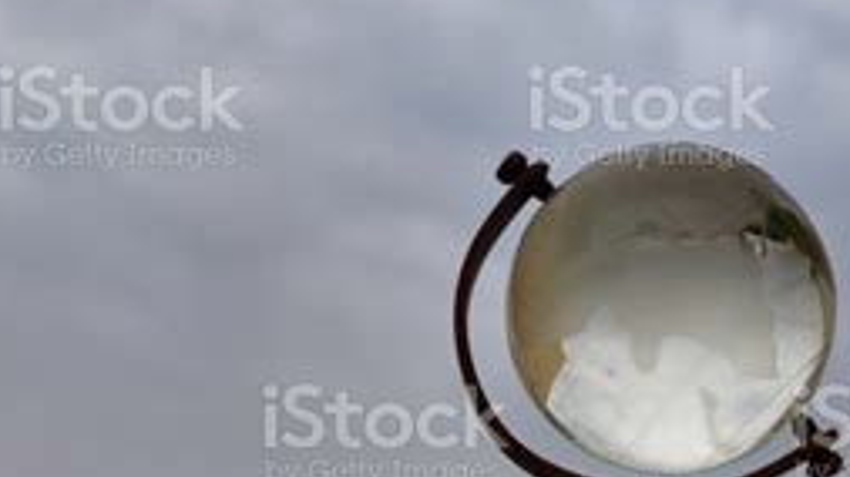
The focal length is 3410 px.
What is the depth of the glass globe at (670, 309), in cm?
52.0
